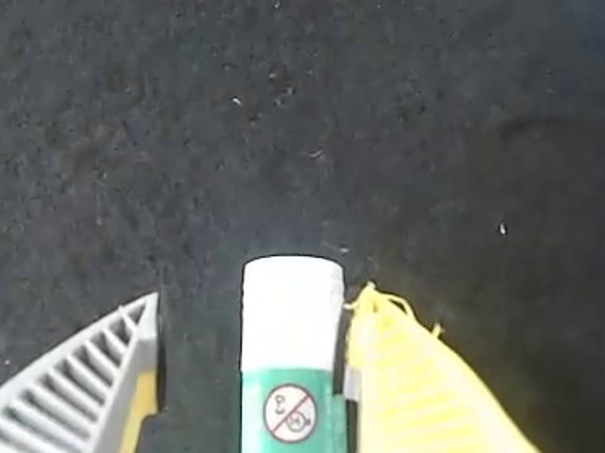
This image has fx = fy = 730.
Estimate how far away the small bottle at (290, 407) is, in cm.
13.6
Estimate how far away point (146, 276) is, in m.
0.182
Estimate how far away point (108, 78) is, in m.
0.205
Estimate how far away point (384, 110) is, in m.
0.175
